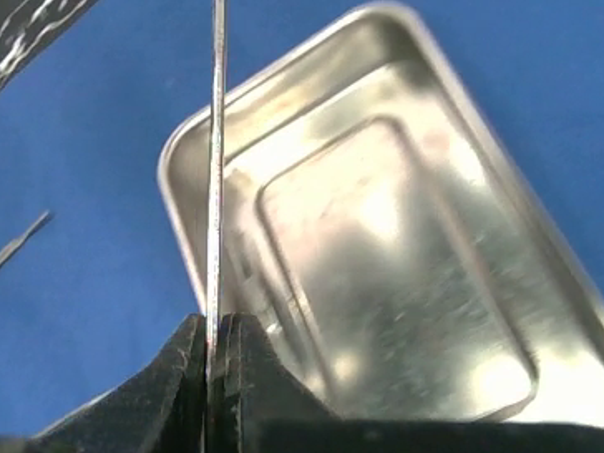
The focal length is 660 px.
Estimate the camera's range to the spot at pixel <364, 130>. (in inches)
14.5 inches
Estimate the camera's range to the spot at pixel <173, 443>. (in inches)
2.9 inches
Estimate the camera's range to the spot at pixel <47, 92>. (in inches)
19.3 inches
Estimate the camera's range to the spot at pixel <321, 60>. (in inches)
14.2 inches
Estimate the camera's range to the spot at pixel <171, 60>. (in inches)
17.5 inches
Estimate the camera's range to the spot at pixel <384, 116>. (in inches)
14.5 inches
